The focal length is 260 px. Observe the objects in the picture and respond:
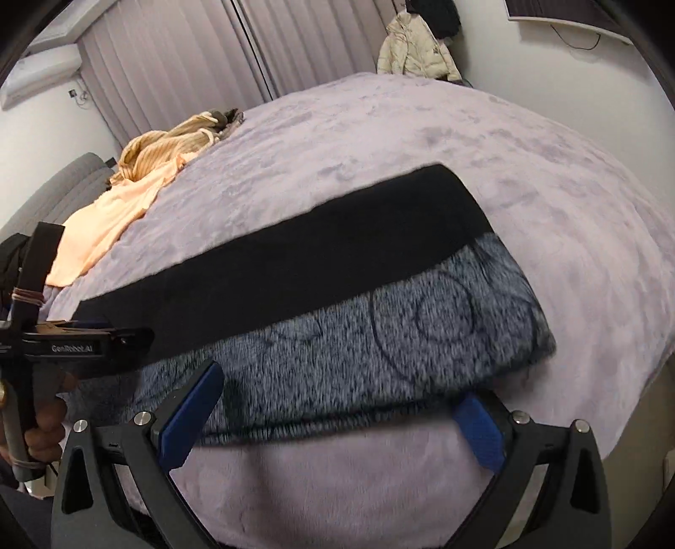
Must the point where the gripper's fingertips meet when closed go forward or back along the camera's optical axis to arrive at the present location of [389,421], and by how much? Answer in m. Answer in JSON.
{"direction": "back", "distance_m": 0.033}

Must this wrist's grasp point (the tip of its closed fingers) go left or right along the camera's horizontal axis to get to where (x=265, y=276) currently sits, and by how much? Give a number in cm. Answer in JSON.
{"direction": "left", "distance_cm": 4.1}

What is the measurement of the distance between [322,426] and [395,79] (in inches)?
43.34

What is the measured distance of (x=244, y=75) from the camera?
1.32 meters

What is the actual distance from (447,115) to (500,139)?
13.4 centimetres

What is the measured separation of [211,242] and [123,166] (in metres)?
1.00

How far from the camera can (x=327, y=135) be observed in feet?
1.24

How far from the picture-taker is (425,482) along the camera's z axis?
7.5cm

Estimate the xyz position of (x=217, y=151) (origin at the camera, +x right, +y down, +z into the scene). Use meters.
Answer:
(-0.323, -0.385, 0.610)

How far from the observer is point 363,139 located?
31.2 centimetres

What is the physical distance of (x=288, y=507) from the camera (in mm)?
81

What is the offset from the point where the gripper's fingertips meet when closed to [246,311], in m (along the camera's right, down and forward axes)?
(-0.049, -0.023, 0.013)

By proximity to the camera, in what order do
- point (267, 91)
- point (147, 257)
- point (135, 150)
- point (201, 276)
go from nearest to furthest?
1. point (201, 276)
2. point (147, 257)
3. point (135, 150)
4. point (267, 91)

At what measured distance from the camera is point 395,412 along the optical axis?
90 millimetres

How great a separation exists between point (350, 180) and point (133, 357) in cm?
24.8

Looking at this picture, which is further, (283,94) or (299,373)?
(283,94)

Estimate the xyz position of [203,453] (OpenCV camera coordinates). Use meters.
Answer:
(-0.070, 0.091, 0.108)

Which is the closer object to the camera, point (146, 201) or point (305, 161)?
point (305, 161)

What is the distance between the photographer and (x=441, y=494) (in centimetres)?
6.9

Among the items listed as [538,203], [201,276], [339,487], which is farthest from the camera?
[201,276]

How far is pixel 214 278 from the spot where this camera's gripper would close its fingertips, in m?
0.11

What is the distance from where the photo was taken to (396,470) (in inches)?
3.22

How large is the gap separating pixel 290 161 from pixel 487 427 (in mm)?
373

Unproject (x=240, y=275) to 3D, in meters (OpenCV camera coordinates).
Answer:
(-0.061, -0.008, 0.167)

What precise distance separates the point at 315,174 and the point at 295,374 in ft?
0.77

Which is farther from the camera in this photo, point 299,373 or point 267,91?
point 267,91

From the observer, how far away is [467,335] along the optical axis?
8.2 cm
